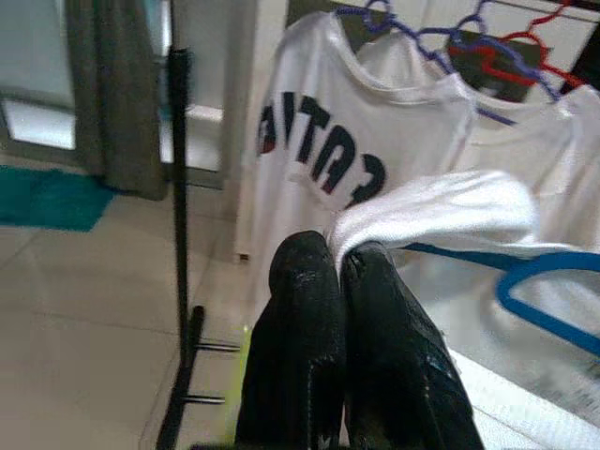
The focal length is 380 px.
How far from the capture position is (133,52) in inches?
43.38

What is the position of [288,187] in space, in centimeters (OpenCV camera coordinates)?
(-2.7, -6.9, 67.4)

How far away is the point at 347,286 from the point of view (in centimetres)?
7.5

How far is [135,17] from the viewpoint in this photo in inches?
41.42

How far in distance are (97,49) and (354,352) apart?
1.318 m

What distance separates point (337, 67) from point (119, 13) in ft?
2.755

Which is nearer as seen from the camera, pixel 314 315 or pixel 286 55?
pixel 314 315

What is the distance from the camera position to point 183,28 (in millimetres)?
499

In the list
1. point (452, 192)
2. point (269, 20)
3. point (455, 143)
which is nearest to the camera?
point (452, 192)

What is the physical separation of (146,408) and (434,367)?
0.959m

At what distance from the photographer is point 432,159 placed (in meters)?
0.467

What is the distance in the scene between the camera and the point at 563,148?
0.441 m

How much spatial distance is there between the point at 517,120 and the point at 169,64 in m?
0.461

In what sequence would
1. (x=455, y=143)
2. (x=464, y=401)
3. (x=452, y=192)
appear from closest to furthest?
(x=464, y=401)
(x=452, y=192)
(x=455, y=143)

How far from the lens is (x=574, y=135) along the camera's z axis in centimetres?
43.3

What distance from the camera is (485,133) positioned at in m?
0.499

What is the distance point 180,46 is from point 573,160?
510 mm

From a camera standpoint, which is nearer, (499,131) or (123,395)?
(499,131)

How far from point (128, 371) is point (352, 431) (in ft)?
3.248

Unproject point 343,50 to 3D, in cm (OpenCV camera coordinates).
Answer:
(5.4, -23.8, 51.2)

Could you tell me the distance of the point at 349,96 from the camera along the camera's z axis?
525 millimetres

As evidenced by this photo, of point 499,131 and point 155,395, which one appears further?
point 155,395

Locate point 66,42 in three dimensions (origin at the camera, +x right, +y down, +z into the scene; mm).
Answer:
(-700, -542, 1111)
